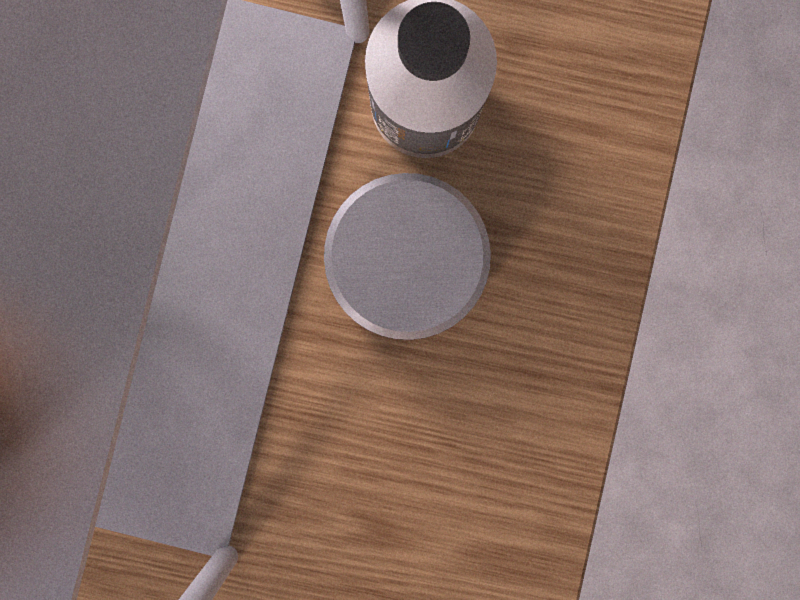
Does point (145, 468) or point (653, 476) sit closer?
point (145, 468)

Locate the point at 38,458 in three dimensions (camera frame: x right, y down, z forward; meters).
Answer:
(-0.085, 0.037, 0.254)

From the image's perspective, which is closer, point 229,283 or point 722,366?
point 229,283

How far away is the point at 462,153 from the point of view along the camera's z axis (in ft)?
1.904

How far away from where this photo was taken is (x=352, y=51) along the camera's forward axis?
1.899 feet

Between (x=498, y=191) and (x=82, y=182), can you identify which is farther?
(x=498, y=191)

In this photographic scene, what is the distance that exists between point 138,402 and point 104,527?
6.9 centimetres

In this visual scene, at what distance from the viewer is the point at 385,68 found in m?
0.470

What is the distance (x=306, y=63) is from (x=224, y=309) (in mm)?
139

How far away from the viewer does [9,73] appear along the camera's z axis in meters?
0.255

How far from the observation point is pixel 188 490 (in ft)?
1.880

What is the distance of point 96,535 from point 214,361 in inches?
4.47

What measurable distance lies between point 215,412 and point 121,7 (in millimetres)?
345

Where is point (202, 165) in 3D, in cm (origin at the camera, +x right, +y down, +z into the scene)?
(-10.5, -7.2, 57.5)

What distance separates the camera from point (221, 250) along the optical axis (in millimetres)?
574

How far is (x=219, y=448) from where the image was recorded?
57.3 cm

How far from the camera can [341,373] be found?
57.9cm
